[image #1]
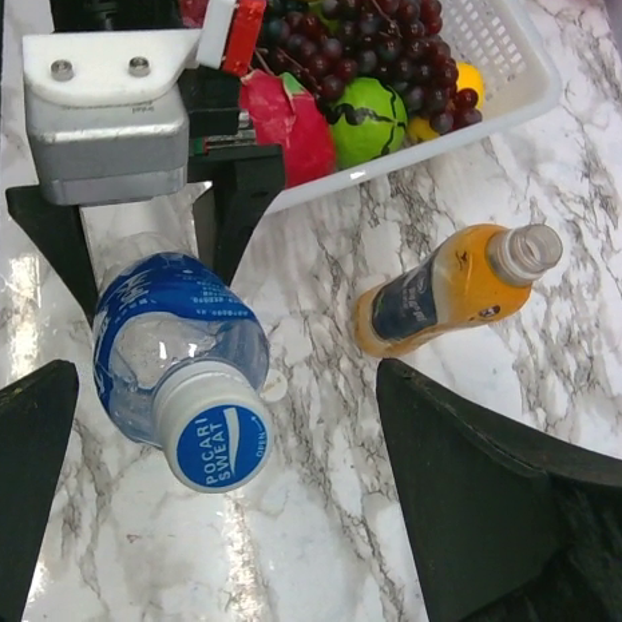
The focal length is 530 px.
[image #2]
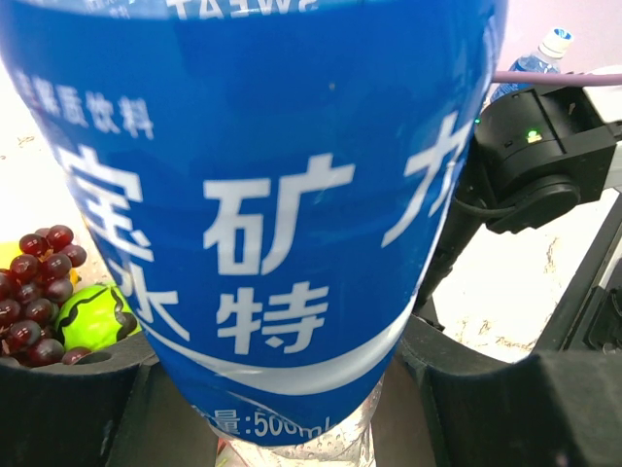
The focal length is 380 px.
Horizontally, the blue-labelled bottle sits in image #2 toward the right.
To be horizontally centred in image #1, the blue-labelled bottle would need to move right.
